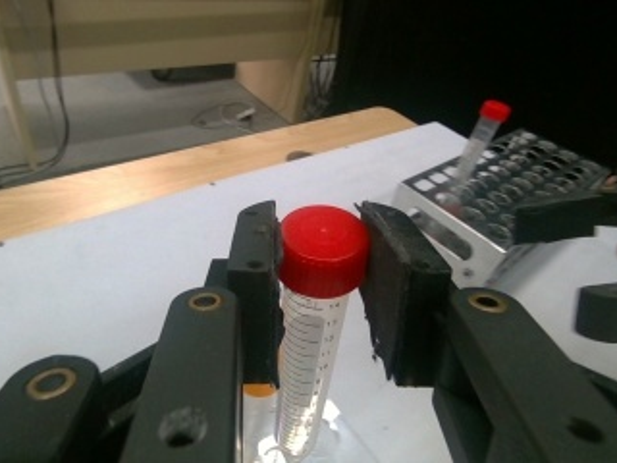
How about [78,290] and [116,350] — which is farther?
[78,290]

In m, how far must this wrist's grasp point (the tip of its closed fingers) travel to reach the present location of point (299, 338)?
0.026

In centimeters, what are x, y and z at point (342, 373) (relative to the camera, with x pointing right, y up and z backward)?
(2.3, -10.1, -30.0)

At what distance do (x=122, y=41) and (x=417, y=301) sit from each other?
5.224ft

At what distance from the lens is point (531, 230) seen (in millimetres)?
227

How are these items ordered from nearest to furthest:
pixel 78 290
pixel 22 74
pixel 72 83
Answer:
pixel 78 290
pixel 22 74
pixel 72 83

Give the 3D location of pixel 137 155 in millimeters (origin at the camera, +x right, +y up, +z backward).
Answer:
(-690, 308, -1641)

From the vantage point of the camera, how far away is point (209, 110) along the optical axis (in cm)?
204.8

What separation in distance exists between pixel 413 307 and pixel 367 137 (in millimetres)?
588

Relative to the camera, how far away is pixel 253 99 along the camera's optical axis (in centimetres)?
224.4

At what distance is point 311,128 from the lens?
62.5 centimetres

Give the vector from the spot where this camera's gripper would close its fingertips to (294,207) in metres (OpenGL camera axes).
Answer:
(-0.017, 0.027, -0.324)

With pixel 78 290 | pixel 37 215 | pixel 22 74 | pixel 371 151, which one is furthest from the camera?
pixel 22 74

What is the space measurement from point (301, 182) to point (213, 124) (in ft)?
5.277

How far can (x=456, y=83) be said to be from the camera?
1.270 m

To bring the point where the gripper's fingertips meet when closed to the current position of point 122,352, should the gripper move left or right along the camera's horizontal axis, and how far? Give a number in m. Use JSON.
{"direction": "left", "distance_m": 0.127}

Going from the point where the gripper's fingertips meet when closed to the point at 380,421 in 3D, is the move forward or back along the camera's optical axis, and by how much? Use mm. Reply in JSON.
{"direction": "forward", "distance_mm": 167}

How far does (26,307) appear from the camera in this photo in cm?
28.3

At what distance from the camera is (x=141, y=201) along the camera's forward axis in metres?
0.428

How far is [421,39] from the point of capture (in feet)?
4.327

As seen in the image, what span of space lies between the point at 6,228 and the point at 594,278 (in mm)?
570

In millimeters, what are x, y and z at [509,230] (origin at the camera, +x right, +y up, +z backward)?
(159, 1, -345)

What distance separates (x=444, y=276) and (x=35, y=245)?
35.9 cm

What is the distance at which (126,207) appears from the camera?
384 millimetres

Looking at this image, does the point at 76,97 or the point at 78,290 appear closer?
the point at 78,290

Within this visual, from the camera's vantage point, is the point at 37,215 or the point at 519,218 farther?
the point at 37,215

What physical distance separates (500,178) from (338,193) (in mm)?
160
